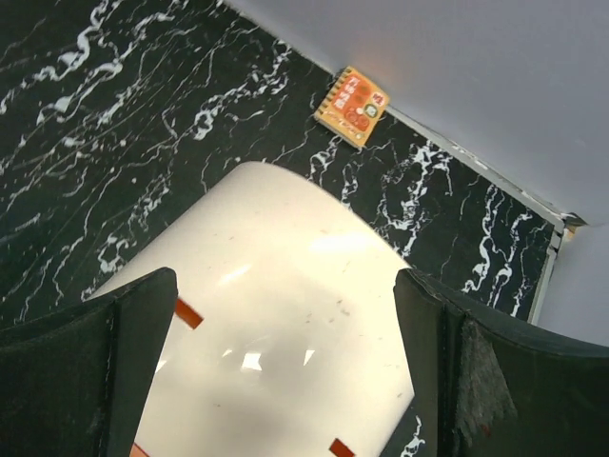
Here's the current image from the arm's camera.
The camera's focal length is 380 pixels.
What's the depth of point [215, 358] in this frame?
a. 18.8 cm
b. 10.6 cm
a
Please tell me the depth of point [363, 243] as seen from the camera.
a. 22.3 cm
b. 42.9 cm
c. 11.6 cm
a
need distance point [363, 243] to point [9, 199]
a. 77.6 cm
b. 19.9 cm
c. 39.3 cm
d. 10.1 cm
c
Tell me: point [220, 411] or point [9, 199], which is nearer the camera?
a. point [220, 411]
b. point [9, 199]
a
